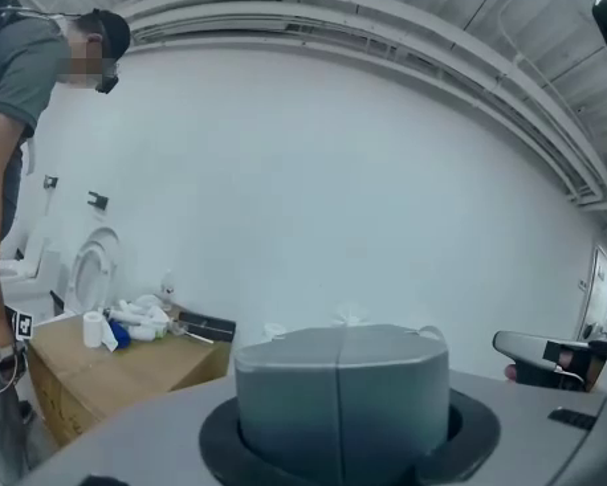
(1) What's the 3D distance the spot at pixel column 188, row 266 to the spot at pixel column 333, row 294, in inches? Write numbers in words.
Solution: Thirty-four inches.
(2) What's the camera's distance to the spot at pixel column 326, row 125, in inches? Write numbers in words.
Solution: Forty-five inches.
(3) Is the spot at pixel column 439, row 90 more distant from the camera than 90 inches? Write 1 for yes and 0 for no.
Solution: 0
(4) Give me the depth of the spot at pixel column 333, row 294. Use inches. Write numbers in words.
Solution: Forty-one inches.
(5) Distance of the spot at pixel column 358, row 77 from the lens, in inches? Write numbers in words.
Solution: Forty-five inches.
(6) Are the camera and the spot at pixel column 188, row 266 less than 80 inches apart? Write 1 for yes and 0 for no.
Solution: 1
